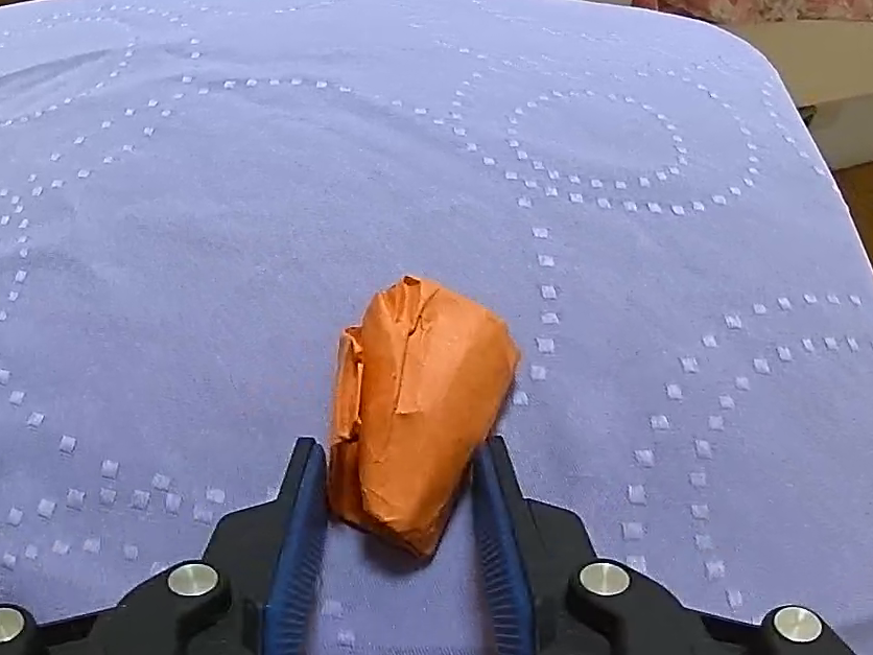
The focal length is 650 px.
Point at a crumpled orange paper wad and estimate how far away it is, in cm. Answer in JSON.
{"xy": [417, 411], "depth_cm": 11.8}
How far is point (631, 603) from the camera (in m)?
0.072
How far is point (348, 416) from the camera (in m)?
0.120
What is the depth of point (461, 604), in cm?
10.9
